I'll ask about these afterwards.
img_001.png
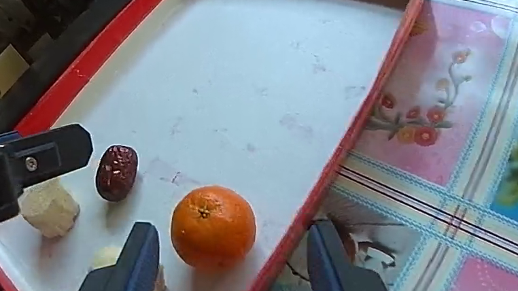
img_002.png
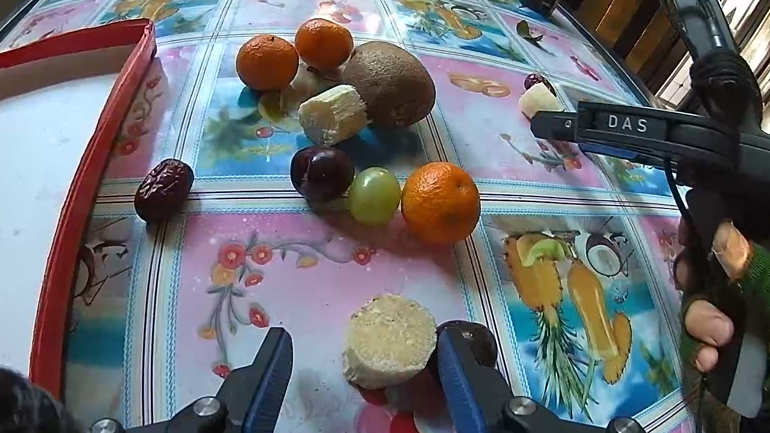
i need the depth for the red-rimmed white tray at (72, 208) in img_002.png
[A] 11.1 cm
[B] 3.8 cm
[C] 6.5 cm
[A]

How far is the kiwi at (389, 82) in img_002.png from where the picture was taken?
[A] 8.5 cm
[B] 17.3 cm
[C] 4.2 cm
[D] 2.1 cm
[B]

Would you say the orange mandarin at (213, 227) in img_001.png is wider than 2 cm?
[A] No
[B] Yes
[B]

